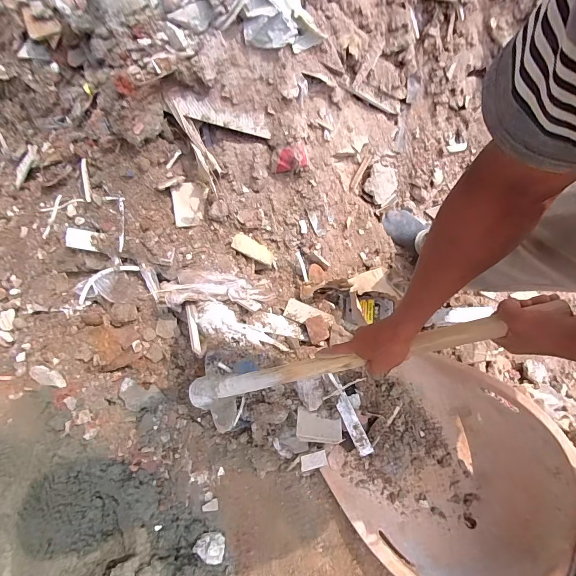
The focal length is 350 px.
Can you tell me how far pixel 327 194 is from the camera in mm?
926

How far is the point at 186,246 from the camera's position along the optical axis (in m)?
0.870

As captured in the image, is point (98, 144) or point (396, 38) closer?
point (98, 144)

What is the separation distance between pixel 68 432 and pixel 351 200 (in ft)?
2.929

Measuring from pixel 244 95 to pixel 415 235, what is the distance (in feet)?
1.900

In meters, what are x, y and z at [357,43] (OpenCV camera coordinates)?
(0.166, -0.588, 0.834)

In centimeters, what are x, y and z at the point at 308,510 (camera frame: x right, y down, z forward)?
(4.6, 48.9, 76.5)

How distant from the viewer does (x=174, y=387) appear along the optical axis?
851 mm

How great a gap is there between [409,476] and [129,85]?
3.372 feet

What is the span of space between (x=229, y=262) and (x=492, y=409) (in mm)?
698

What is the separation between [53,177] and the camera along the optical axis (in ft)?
2.755

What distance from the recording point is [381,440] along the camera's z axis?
0.789 m

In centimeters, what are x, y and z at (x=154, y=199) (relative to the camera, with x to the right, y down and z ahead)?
(-32.2, -21.5, 84.0)

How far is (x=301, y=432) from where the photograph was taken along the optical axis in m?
0.746

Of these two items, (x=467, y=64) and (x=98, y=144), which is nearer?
(x=98, y=144)

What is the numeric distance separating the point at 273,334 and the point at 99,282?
0.442 metres

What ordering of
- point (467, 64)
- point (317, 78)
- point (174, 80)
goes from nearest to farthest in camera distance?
point (174, 80), point (317, 78), point (467, 64)

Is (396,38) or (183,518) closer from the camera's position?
(183,518)

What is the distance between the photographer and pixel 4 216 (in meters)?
0.937

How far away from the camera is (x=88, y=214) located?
2.686 feet

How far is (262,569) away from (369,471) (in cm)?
29.9

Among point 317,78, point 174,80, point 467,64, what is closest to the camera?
point 174,80

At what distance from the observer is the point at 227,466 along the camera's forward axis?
0.782 meters
